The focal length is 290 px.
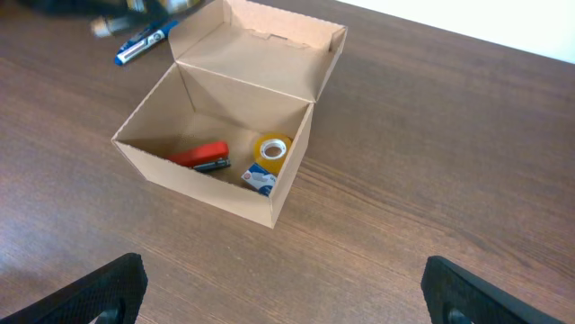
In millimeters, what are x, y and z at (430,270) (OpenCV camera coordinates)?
(46, 34, 91)

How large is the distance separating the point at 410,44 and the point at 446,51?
0.069 metres

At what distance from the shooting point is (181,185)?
36.2 centimetres

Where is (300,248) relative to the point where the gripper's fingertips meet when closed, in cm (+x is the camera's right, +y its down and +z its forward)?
(2.0, 7.4, 26.8)

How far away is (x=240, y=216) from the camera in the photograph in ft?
1.252

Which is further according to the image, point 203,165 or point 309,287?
point 203,165

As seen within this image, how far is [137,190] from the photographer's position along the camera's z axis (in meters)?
0.398

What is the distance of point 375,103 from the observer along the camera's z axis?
0.478 metres

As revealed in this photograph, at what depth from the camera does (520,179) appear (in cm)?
41.4

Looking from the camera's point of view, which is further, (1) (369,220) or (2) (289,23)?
(2) (289,23)

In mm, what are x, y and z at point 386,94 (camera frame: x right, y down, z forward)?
(171, -111, 489)

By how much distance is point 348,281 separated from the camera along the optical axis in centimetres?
34.5

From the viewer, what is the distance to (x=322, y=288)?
34.1 cm

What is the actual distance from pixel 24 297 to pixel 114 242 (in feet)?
0.346

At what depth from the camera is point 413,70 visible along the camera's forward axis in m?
0.518

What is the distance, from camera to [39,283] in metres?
0.340

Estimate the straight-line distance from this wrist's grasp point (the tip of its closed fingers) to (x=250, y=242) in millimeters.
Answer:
282

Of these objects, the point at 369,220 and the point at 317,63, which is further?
the point at 317,63

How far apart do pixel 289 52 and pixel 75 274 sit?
39.5 centimetres

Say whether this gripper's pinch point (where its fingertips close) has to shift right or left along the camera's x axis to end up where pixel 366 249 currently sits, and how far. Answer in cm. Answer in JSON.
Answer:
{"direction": "right", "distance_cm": 10.2}

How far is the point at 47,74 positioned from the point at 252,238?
0.466m

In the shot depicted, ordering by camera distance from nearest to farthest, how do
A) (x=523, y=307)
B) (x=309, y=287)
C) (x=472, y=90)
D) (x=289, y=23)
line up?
1. (x=523, y=307)
2. (x=309, y=287)
3. (x=289, y=23)
4. (x=472, y=90)

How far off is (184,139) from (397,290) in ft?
1.157

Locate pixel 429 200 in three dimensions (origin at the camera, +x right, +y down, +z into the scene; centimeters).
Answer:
(19.8, 5.3, 39.7)

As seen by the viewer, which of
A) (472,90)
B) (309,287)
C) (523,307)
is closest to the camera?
(523,307)

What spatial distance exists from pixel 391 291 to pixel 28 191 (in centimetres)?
49.2

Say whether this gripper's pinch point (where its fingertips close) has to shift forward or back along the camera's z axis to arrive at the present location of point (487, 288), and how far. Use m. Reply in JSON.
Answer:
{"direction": "back", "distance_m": 0.025}
